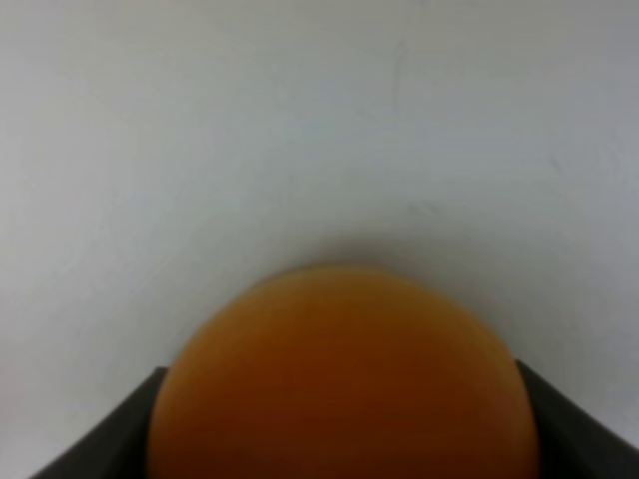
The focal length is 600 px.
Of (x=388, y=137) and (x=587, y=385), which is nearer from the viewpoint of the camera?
(x=587, y=385)

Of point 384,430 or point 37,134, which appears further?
point 37,134

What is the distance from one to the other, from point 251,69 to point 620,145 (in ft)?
0.26

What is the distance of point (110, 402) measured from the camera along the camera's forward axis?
0.353 ft

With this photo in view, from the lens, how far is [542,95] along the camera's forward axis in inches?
5.00

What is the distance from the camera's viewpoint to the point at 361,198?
0.420ft

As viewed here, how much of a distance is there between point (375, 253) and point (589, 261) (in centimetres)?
4.6

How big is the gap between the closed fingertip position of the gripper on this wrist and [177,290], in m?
0.04

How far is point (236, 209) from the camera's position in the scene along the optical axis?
128 millimetres

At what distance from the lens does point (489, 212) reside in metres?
0.13

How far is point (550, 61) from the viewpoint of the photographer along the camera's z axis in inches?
4.98

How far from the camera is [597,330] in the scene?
13.3 cm

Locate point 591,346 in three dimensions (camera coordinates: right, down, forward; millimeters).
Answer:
(60, 22, 133)

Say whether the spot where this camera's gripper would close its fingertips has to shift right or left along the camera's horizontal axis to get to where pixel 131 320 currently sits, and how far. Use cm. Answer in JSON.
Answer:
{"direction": "left", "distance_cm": 4.4}

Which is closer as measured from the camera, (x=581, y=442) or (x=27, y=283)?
(x=581, y=442)

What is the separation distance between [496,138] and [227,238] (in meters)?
0.06

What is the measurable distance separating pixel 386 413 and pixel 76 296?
0.07 m

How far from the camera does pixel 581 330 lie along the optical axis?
0.435 feet

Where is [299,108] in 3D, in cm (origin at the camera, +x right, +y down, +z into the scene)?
(-0.4, -2.8, 12.6)

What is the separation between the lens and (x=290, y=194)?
0.418 feet

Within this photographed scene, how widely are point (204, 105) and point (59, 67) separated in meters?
0.03

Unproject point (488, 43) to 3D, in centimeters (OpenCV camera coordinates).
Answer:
(3.6, -4.2, 12.6)

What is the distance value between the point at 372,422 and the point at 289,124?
0.07 meters

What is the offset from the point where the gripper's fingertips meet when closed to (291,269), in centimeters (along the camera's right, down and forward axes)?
(-1.0, -2.5, 0.9)
